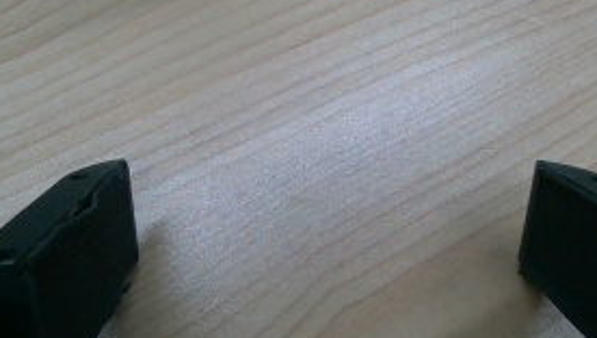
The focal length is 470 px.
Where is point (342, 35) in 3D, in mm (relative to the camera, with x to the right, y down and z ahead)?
(12, -37, 130)

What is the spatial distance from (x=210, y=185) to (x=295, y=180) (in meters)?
0.020

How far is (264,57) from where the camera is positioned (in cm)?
12.6

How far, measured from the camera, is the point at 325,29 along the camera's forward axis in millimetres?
131

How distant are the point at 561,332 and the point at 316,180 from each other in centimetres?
5.9

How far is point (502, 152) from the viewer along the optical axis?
0.115m

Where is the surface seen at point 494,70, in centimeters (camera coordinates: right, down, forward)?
(5.2, -2.6, 12.6)

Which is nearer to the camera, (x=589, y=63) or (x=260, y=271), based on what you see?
(x=260, y=271)

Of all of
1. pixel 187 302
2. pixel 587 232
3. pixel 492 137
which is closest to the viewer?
pixel 587 232

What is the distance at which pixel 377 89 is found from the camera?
122 millimetres

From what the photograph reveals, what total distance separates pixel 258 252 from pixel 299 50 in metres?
0.057

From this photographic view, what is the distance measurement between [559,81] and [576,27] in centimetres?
2.2

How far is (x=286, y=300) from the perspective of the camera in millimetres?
98

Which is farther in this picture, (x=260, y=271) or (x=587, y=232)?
(x=260, y=271)

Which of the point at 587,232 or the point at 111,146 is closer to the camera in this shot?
the point at 587,232

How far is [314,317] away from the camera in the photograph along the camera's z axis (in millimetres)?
96

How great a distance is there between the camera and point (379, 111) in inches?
4.70

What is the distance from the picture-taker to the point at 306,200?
0.108m

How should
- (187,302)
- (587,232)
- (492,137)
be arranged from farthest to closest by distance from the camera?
(492,137) > (187,302) > (587,232)

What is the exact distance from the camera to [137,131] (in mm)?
114

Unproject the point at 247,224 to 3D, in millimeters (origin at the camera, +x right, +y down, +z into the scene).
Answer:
(-11, 12, 105)

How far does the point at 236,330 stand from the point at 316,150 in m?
0.045

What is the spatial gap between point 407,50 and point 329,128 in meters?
0.034
